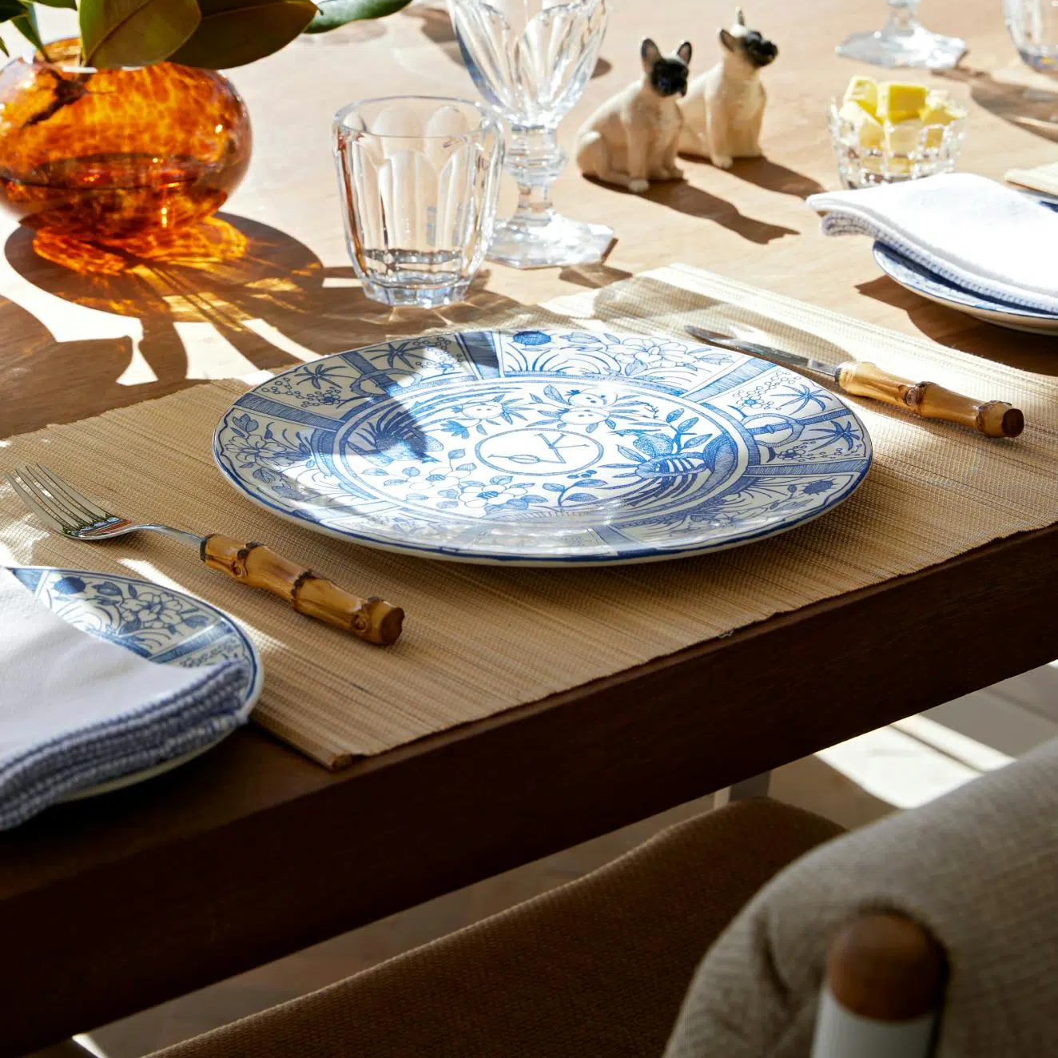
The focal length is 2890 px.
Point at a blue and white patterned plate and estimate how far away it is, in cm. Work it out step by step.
Pixel: (542, 447)
Edges: (214, 443), (869, 452)
Apparent size = √((869 − 214)² + (452 − 443)²) = 655 px
True size ≈ 27.0 cm
Depth = focal length × true size ÷ apparent size = 2890 × 27.0 ÷ 655 = 119.1 cm
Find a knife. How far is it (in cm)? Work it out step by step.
Pixel: (881, 387)
Edges: (690, 332), (1024, 427)
Apparent size = √((1024 − 690)² + (427 − 332)²) = 347 px
True size ≈ 14.8 cm
Depth = focal length × true size ÷ apparent size = 2890 × 14.8 ÷ 347 = 123.3 cm
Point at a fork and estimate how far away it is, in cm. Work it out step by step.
Pixel: (216, 555)
Edges: (7, 479), (401, 625)
Apparent size = √((401 − 7)² + (625 − 479)²) = 420 px
True size ≈ 16.1 cm
Depth = focal length × true size ÷ apparent size = 2890 × 16.1 ÷ 420 = 110.8 cm
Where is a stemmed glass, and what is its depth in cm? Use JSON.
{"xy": [532, 68], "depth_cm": 144.3}
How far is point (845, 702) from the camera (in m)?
1.103
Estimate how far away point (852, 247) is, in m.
1.444
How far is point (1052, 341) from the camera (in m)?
1.326
